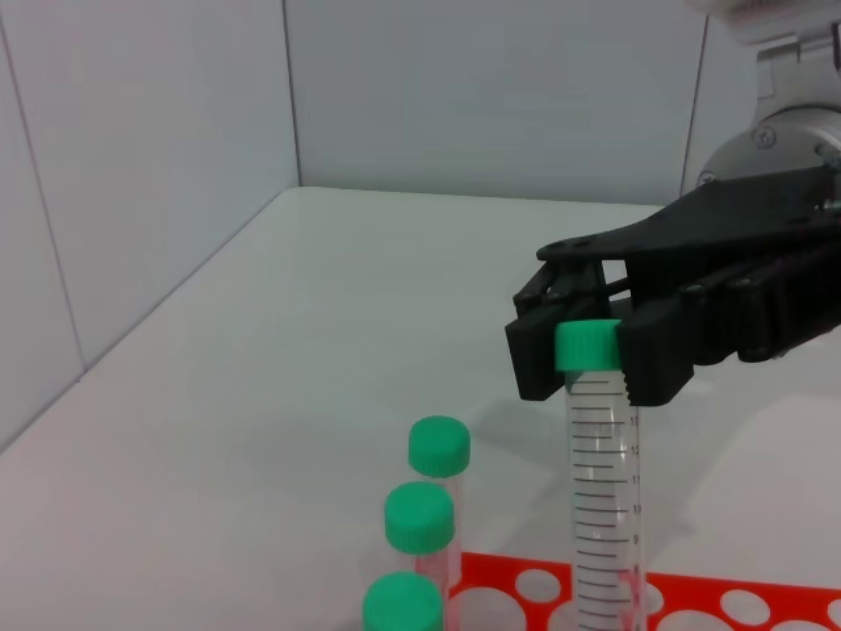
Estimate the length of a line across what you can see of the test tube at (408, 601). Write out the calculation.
Real span: about 2.0 cm
Edge pixels: (363, 601), (442, 601)
Span in pixels = 442 - 363 = 79 px
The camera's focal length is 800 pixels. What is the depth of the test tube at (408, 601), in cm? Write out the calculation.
Depth = focal length * real span / span in pixels = 800 * 2.0 / 79 = 20.3 cm
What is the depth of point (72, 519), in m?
0.395
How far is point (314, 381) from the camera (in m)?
0.499
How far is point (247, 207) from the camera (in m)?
0.705
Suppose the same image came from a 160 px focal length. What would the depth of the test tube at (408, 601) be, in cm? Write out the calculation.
Depth = focal length * real span / span in pixels = 160 * 2.0 / 79 = 4.1 cm
